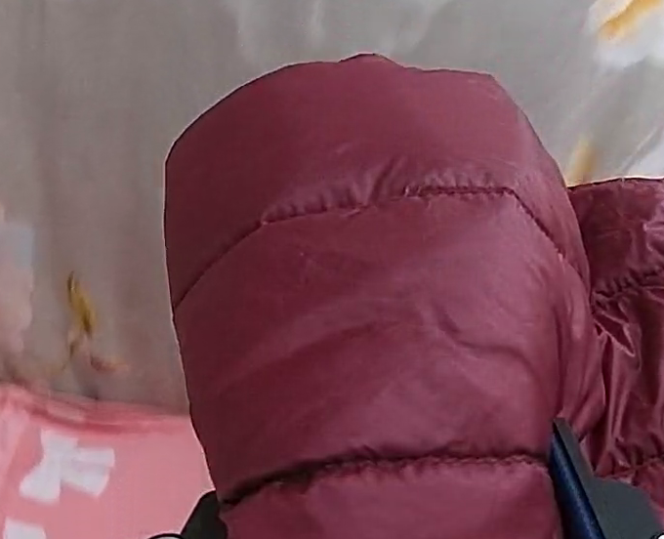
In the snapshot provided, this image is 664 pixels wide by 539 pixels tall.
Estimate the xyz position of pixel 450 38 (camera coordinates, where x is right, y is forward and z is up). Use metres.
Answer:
(0.095, 0.473, 0.194)

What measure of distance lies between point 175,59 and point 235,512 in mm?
439

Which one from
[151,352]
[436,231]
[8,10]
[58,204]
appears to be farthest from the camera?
[151,352]

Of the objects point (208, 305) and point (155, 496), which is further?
point (155, 496)

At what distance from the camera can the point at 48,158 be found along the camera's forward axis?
1.605 ft

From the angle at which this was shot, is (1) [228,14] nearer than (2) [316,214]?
No

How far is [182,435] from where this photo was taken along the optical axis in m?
0.641

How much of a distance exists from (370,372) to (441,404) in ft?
0.040

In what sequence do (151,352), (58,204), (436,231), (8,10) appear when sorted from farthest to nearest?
(151,352), (58,204), (8,10), (436,231)

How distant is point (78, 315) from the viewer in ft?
1.890

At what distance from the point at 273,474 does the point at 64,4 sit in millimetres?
472

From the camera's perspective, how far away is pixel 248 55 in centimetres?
46.2

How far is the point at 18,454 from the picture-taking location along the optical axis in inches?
21.36

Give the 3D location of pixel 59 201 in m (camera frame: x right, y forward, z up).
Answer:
(-0.251, 0.510, 0.061)

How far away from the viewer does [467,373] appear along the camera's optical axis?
0.094m

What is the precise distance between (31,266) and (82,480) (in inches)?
8.51

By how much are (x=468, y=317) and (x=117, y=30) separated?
0.447m

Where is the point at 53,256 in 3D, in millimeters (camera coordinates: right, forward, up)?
(-270, 537, 13)

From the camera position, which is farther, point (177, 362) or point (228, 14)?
point (177, 362)

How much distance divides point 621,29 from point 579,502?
0.541 m

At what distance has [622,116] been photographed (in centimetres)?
54.0

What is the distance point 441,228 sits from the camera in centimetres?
10.8

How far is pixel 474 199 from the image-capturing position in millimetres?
113
